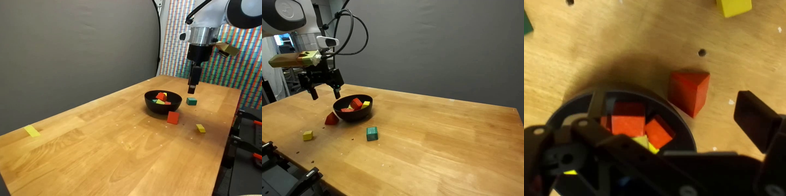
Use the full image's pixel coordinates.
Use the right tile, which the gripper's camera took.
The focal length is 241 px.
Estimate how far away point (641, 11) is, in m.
0.26
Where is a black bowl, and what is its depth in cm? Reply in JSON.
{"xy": [687, 131], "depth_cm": 25.9}
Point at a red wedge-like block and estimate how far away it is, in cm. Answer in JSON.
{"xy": [689, 92], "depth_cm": 26.0}
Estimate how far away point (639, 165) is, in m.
0.08
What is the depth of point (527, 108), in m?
0.32
